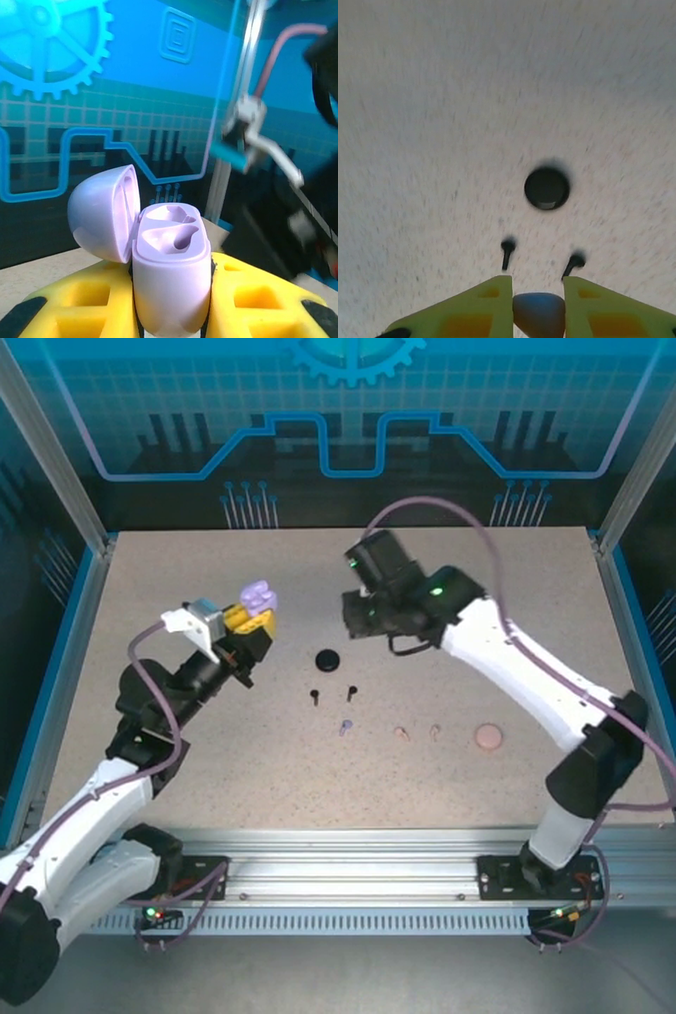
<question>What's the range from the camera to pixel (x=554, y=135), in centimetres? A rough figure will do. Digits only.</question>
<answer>37</answer>
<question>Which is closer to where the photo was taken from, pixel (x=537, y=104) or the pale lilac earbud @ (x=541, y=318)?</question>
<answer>pale lilac earbud @ (x=541, y=318)</answer>
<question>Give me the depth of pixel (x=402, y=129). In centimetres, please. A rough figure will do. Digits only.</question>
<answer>43</answer>
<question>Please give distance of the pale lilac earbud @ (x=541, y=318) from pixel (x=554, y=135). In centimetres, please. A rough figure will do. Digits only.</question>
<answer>30</answer>
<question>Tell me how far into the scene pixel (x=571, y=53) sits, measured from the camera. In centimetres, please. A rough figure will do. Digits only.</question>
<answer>38</answer>
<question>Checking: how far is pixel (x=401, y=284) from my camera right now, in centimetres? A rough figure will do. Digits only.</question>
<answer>38</answer>
